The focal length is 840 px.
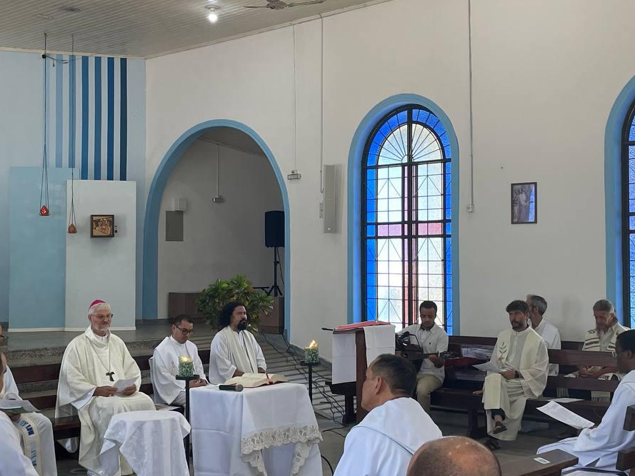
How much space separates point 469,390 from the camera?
8220 mm

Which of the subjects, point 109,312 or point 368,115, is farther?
point 368,115

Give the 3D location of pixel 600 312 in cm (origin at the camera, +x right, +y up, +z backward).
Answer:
(263, -69, -794)

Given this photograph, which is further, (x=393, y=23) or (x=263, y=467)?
(x=393, y=23)

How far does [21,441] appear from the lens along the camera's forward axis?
5.37 meters

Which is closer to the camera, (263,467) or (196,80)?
(263,467)

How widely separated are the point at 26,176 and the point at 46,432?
6.49 metres

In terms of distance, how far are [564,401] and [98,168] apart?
308 inches

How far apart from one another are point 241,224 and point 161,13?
5.04 meters

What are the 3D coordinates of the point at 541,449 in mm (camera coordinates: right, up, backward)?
(1333, -1267, -5087)

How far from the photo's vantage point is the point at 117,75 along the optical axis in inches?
495

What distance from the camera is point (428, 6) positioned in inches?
385

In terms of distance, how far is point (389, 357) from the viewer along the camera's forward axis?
3.50 meters

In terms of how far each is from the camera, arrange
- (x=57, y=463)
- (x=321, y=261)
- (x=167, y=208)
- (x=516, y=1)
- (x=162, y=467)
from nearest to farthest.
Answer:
(x=162, y=467) < (x=57, y=463) < (x=516, y=1) < (x=321, y=261) < (x=167, y=208)

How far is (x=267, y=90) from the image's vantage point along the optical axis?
1139cm

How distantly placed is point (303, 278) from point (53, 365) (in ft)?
14.4

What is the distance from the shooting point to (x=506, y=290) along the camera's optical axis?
9128 millimetres

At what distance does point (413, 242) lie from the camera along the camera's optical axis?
10244 mm

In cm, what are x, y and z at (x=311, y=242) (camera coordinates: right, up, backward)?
(-9, -6, -1092)

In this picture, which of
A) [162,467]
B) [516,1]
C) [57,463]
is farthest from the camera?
[516,1]

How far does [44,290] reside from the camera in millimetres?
11634

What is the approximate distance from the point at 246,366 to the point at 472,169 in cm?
357

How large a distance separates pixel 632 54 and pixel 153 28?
6.17 metres
